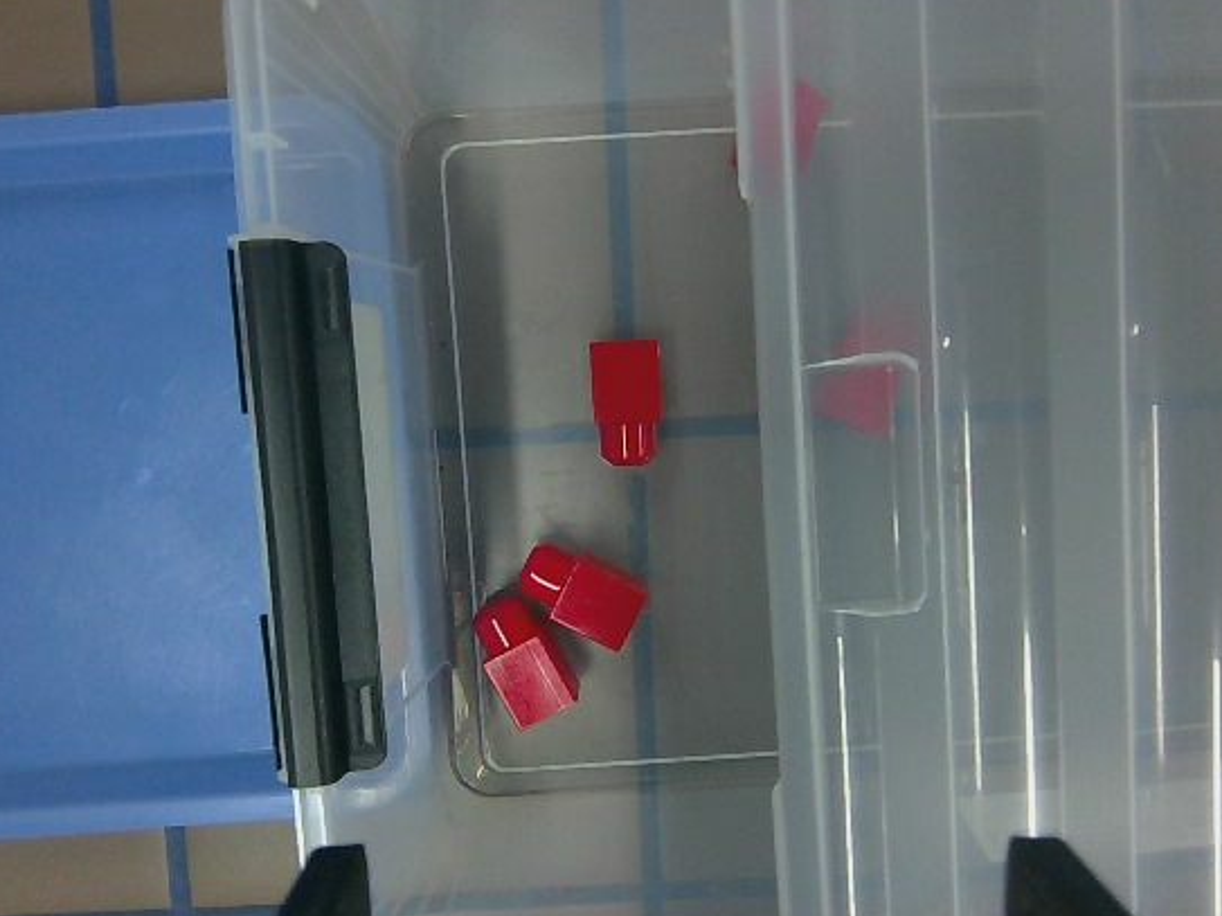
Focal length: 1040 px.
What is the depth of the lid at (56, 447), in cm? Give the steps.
Physical size ≈ 33.0 cm
Edges: (31, 115), (85, 829)
Size in the image = √((85 − 31)² + (829 − 115)²) = 716 px
Distance from the camera = focal length × physical size / size in the image = 1040 × 33.0 / 716 = 47.9 cm
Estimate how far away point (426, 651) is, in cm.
49.1
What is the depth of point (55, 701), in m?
0.51
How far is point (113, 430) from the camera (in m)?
0.50
